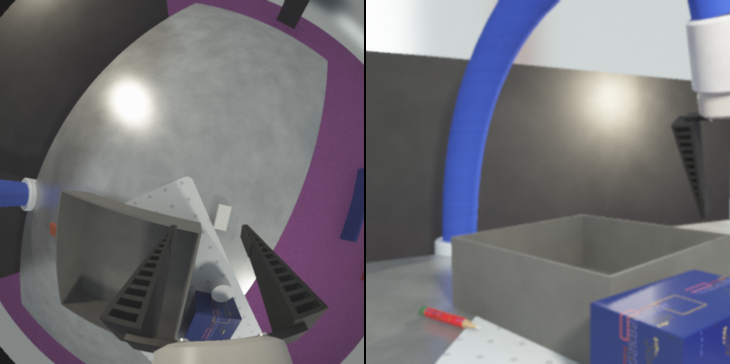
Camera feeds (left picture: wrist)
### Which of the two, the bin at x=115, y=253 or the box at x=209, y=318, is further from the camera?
The bin.

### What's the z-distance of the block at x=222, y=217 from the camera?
About 26.1 cm.

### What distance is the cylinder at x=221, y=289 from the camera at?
About 22.6 cm.

